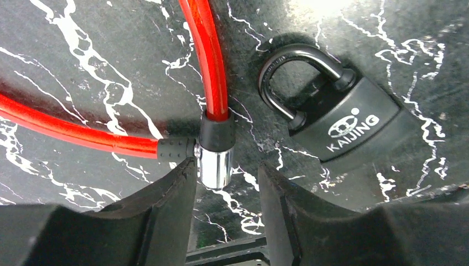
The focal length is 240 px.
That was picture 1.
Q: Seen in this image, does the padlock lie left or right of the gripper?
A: right
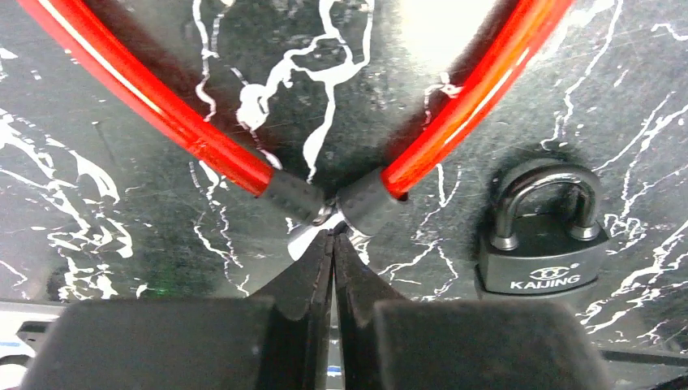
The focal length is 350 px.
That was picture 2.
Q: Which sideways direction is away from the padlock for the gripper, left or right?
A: left
